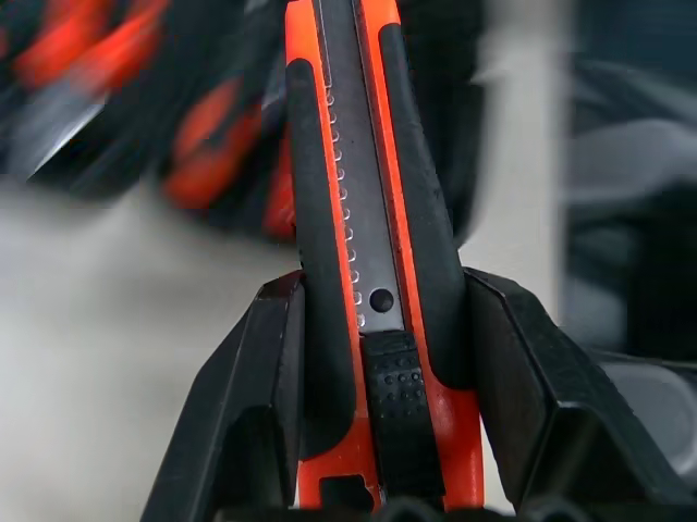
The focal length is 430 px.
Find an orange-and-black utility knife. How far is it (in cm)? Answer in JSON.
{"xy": [390, 426], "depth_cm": 8.1}
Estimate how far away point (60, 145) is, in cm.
17.0
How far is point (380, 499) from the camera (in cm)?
8.0
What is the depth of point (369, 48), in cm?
11.3
